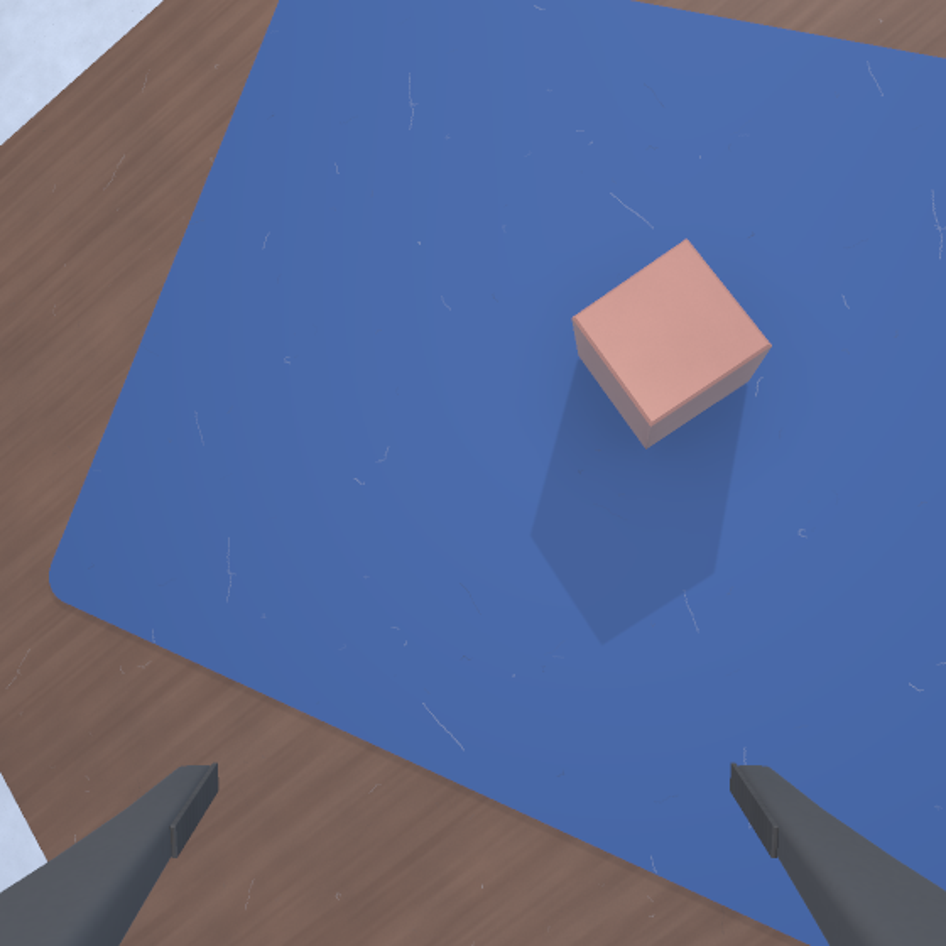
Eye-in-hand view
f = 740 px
Operator: Compared with the jaws, is the cube on the left or the right?
Robot: Right, as far as I can tell.
Operator: What lateral and vertical jog brings the TCP onto the line toward point x=169, y=24?
Robot: 15.4 cm to the left and 23.1 cm up, then it's aligned.
Operator: is point x=440, y=257 more right than the gripper fingers
Answer yes or no.
Robot: no
Operator: Distance the end effector must still advance to draw level with point x=169, y=24?
Robot: 30.2 cm forward.
Operator: What up/down adjustment of the end effector, in its own frame, centers it on the cube?
Robot: Go 6.6 cm up.
